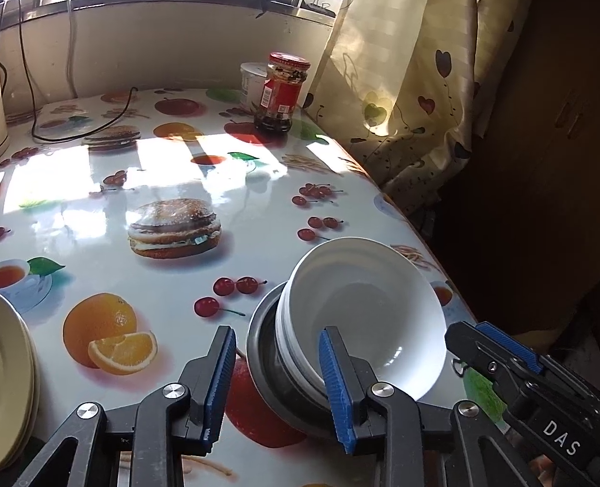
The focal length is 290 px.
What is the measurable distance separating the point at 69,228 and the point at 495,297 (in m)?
1.133

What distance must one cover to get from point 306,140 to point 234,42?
0.299 meters

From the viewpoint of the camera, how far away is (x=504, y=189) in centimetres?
79.1

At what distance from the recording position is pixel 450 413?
0.065 metres

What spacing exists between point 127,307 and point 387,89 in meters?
0.578

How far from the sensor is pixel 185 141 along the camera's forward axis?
0.380 metres

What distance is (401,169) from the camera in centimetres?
63.1

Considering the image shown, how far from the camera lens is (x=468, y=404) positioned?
0.210 feet

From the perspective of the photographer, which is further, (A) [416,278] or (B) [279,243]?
(B) [279,243]

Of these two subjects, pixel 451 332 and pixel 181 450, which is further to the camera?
pixel 451 332

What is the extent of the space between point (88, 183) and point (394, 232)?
38.7cm

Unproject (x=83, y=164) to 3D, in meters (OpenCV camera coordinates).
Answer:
(-0.272, -0.107, 0.290)

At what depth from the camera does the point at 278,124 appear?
0.452 m

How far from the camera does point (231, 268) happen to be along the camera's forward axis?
0.260 m

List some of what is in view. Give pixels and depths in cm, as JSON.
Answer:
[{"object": "dark metal bowl", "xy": [272, 370], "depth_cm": 16.8}, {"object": "fruit-printed table", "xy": [163, 180], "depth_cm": 31.2}]

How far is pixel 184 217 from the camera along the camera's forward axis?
0.931 ft

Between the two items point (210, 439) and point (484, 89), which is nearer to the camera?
point (210, 439)

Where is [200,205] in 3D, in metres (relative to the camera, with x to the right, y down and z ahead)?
(-0.106, -0.042, 0.301)
